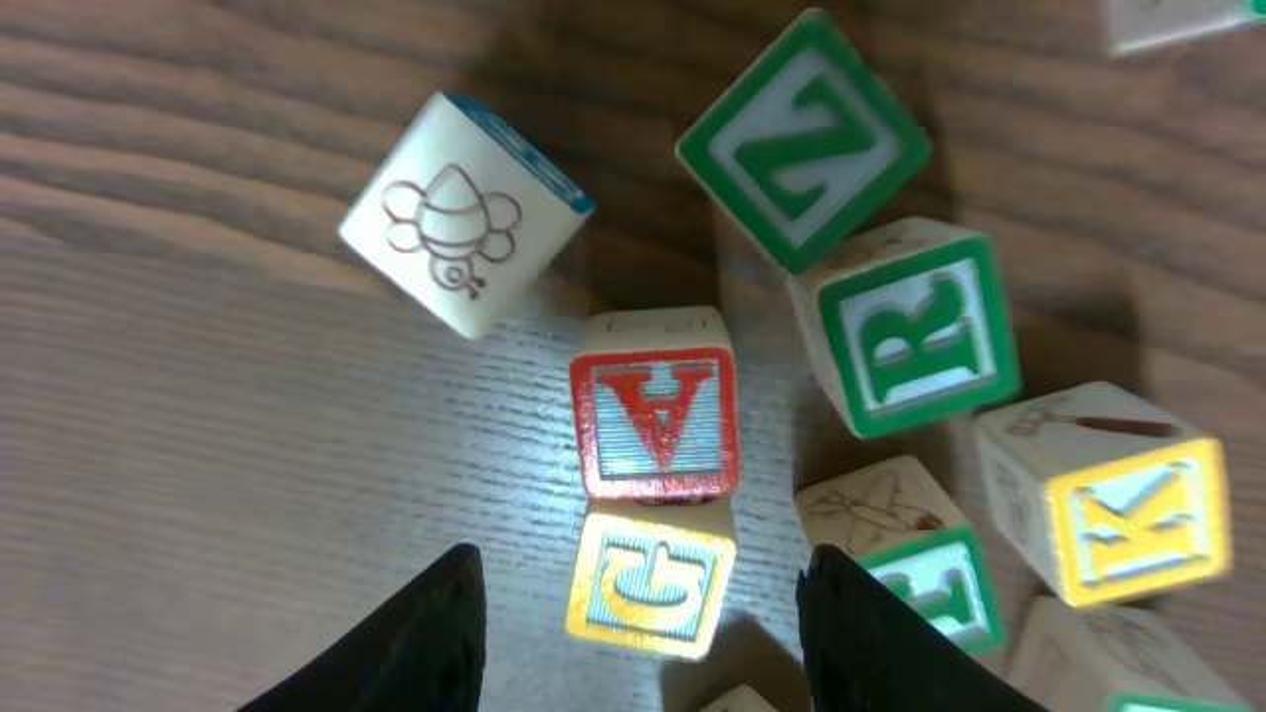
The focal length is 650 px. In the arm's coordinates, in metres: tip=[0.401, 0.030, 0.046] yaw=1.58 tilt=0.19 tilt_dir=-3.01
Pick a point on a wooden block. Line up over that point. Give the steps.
Wooden block: pixel (1104, 475)
Spot straight below the gripper: (636, 500)
Offset right in the picture ≈ 0.085 m
Offset up in the picture ≈ 0.007 m
Picture right, in the arm's axes = (cos(yaw), sin(yaw)) = (cos(1.58), sin(1.58)) = (-0.009, 1.000)
Picture up, in the arm's axes = (-sin(yaw), cos(yaw)) = (-1.000, -0.009)
Move = offset right * picture right + offset up * picture up = 0.085 * (-0.009, 1.000) + 0.007 * (-1.000, -0.009) = (-0.008, 0.085) m
Goal = tip + move = (0.401, 0.030) + (-0.008, 0.085) = (0.393, 0.115) m
Distance to move = sqrt((-0.008)^2 + 0.085^2) = 0.085 m
Lined up already (within 0.02 m)? 0.085 >= 0.02, so no
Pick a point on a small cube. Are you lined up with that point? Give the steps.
Small cube: pixel (657, 550)
Spot straight below the gripper: (636, 500)
Offset right in the picture ≈ 0.005 m
Offset up in the picture ≈ -0.011 m
Picture right, in the arm's axes = (cos(yaw), sin(yaw)) = (cos(1.58), sin(1.58)) = (-0.009, 1.000)
Picture up, in the arm's axes = (-sin(yaw), cos(yaw)) = (-1.000, -0.009)
Move = offset right * picture right + offset up * picture up = 0.005 * (-0.009, 1.000) + (-0.011) * (-1.000, -0.009) = (0.011, 0.005) m
Goal = tip + move = (0.401, 0.030) + (0.011, 0.005) = (0.412, 0.035) m
Distance to move = sqrt(0.011^2 + 0.005^2) = 0.012 m
Lined up (within 0.02 m)? 0.012 < 0.02, so yes
